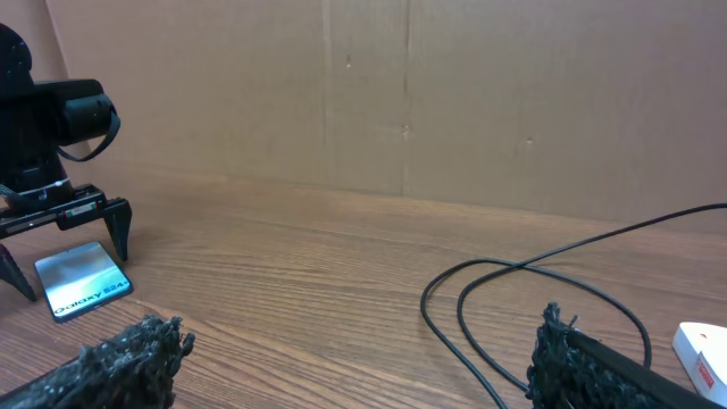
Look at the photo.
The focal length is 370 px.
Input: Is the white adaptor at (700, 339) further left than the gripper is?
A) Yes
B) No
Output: B
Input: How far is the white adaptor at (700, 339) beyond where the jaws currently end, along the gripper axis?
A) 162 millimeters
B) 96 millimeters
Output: A
